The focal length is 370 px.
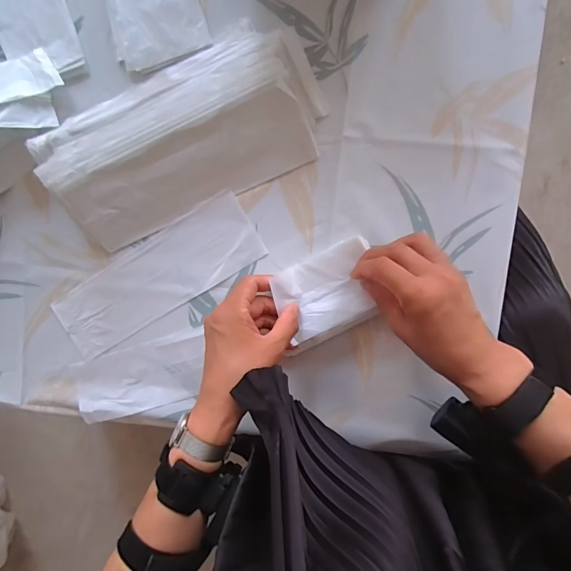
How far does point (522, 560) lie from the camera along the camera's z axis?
33.3cm

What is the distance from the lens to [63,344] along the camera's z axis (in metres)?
0.431

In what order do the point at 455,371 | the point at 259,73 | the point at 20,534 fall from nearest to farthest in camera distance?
the point at 455,371 < the point at 259,73 < the point at 20,534

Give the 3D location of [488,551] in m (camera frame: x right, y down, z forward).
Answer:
(0.176, 0.231, 0.317)

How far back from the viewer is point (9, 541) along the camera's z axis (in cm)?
101.1

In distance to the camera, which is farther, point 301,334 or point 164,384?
point 164,384

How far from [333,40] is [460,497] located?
1.561 feet

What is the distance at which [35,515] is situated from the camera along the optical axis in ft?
3.421

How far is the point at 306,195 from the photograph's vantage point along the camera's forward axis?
387mm

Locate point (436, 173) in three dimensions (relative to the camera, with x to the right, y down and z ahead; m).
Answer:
(0.156, -0.115, 0.375)

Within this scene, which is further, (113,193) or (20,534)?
(20,534)

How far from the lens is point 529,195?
32.49 inches

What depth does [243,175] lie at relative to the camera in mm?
381

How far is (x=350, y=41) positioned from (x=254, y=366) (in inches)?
13.07

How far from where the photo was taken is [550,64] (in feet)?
2.559

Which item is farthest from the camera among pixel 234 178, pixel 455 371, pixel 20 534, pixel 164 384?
pixel 20 534

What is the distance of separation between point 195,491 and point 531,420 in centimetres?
27.7

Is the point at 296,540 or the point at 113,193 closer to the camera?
the point at 296,540

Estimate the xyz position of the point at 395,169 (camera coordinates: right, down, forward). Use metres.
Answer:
(0.113, -0.119, 0.375)

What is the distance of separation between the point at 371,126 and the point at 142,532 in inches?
16.72

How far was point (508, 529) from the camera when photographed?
346mm

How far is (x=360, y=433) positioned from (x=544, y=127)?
0.791 metres

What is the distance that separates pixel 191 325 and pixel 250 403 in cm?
14.7
